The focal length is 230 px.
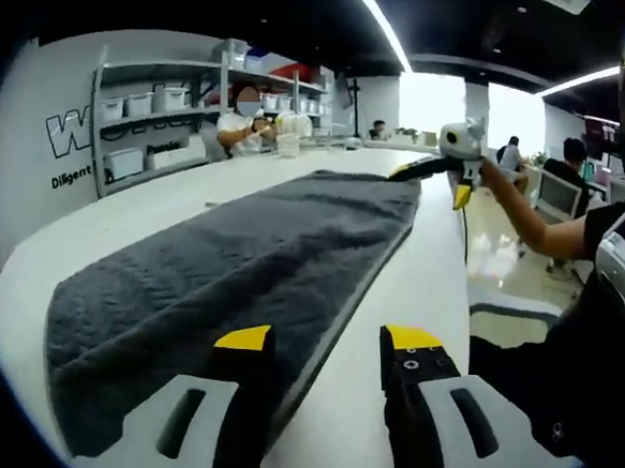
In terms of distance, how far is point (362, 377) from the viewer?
137mm

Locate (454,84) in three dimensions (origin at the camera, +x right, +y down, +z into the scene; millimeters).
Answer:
(2864, -3091, 3236)

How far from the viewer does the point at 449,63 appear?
2.53 metres

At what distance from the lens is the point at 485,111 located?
319.8 cm

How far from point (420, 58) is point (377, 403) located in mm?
4353

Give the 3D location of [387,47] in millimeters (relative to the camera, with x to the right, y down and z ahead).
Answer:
(1116, -2899, 2504)

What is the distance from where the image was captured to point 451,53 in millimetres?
2194

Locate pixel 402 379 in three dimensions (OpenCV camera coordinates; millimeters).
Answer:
(34, 58, 71)

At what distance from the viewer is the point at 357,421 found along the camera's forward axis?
0.347 feet

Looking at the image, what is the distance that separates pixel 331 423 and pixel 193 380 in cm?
9.4

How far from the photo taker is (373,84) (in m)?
4.12

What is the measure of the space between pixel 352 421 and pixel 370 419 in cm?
1.2

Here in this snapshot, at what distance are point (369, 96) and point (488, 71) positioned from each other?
2.72 metres

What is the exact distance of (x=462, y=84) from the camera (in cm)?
315.1

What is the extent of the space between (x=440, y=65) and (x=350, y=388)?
15.016 ft

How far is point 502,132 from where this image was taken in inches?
124.55

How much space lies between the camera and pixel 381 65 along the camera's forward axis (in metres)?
3.15
